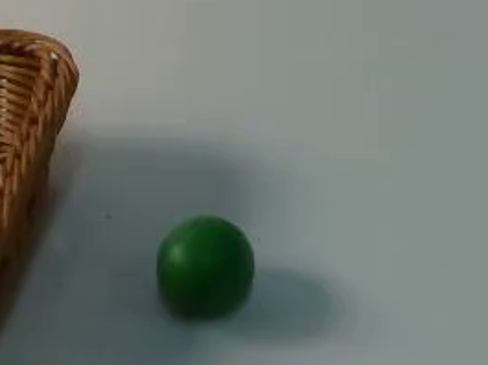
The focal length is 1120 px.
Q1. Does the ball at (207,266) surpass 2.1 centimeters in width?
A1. Yep.

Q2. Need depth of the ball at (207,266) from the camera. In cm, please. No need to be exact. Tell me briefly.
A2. The depth of the ball at (207,266) is 49 centimeters.

